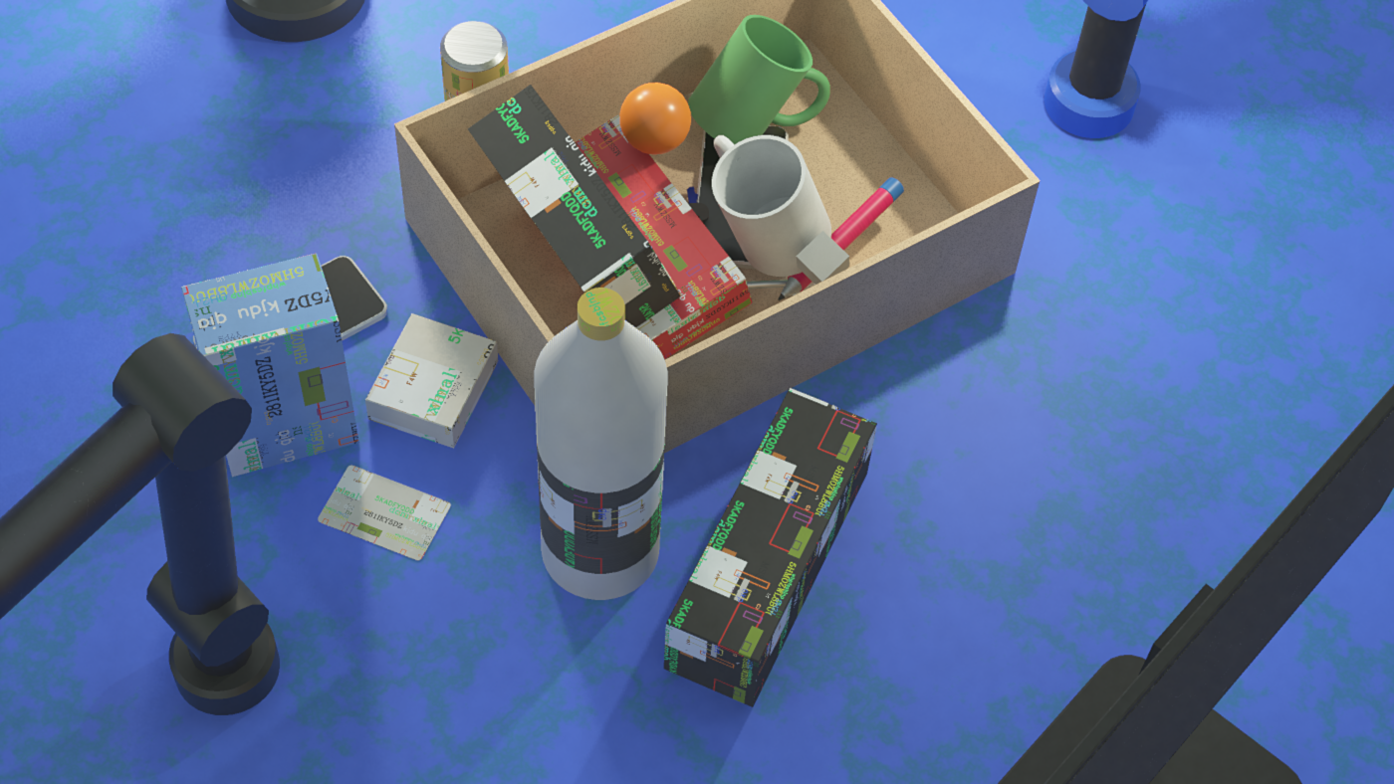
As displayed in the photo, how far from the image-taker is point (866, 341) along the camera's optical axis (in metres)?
1.760

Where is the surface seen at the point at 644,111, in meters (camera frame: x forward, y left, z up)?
(1.747, 0.041, 0.219)

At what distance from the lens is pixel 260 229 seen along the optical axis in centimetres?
181.3

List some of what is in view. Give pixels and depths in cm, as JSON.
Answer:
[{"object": "cube", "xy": [822, 259], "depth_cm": 171.5}]

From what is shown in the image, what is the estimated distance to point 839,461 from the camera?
162.6 cm

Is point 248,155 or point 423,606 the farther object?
point 248,155

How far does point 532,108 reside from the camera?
1.705 metres

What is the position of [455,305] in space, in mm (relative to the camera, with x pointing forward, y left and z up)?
(1779, 192, 69)

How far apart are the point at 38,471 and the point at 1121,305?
858 mm

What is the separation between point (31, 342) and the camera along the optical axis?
1744 mm

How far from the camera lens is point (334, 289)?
5.817 ft

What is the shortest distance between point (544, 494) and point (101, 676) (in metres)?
0.346

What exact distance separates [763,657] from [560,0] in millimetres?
693

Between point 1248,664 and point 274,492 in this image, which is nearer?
point 1248,664

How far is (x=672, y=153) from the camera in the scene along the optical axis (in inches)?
73.55

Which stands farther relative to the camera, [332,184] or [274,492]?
[332,184]

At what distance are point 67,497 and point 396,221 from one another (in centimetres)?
57.6

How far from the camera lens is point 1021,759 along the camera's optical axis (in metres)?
1.573
